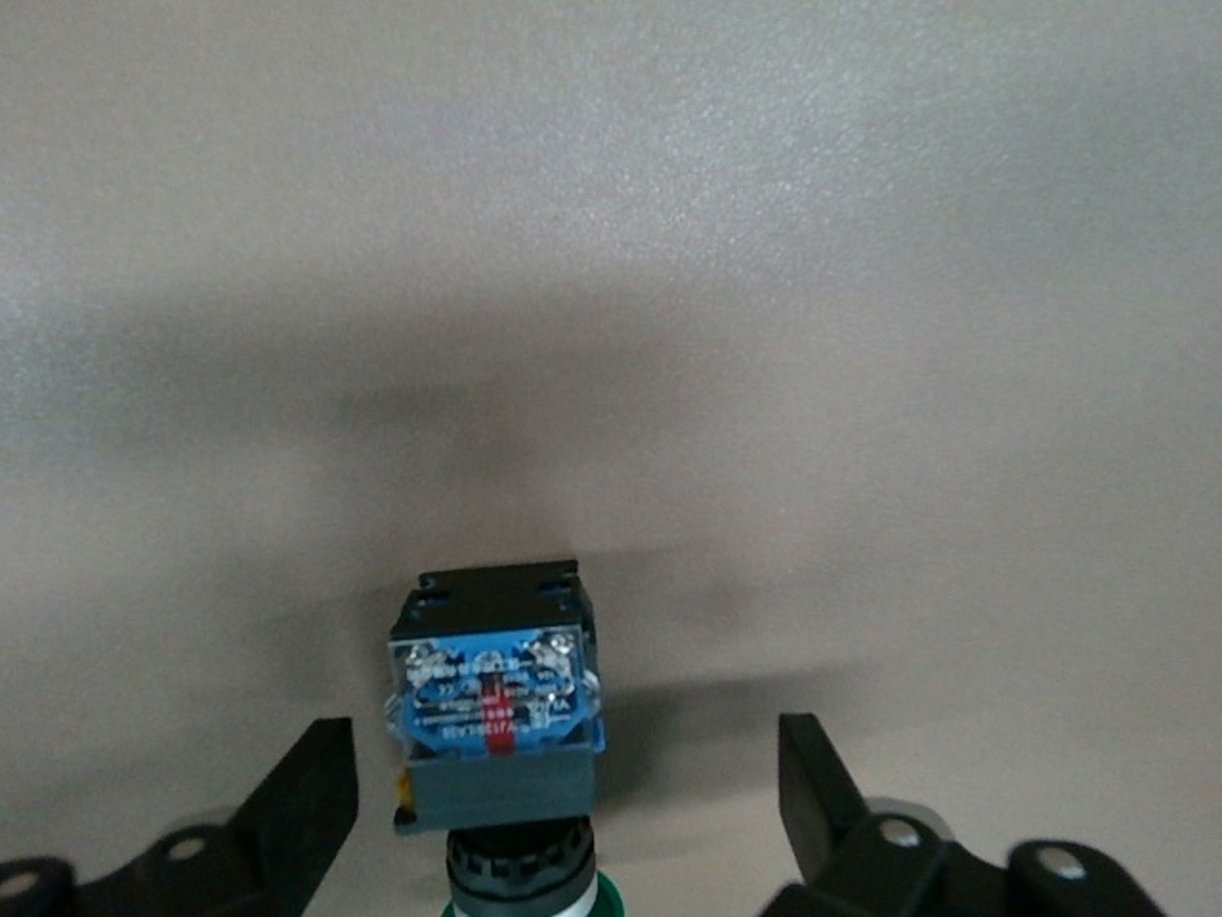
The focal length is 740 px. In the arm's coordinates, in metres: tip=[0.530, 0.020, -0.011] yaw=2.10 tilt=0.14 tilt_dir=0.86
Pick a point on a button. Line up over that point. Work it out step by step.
Button: pixel (493, 717)
Going straight down, the gripper lands at: (566, 730)
Offset right in the picture ≈ -0.011 m
Offset up in the picture ≈ 0.025 m
Picture right, in the arm's axes = (cos(yaw), sin(yaw)) = (cos(2.10), sin(2.10)) = (-0.505, 0.863)
Picture up, in the arm's axes = (-sin(yaw), cos(yaw)) = (-0.863, -0.505)
Move = offset right × picture right + offset up × picture up = -0.011 × (-0.505, 0.863) + 0.025 × (-0.863, -0.505) = (-0.016, -0.022) m
Goal = tip + move = (0.530, 0.020) + (-0.016, -0.022) = (0.514, -0.002) m
Distance to move = √((-0.016)² + (-0.022)²) = 0.027 m
Already lined up (within 0.02 m)? 0.027 ≥ 0.02, so no
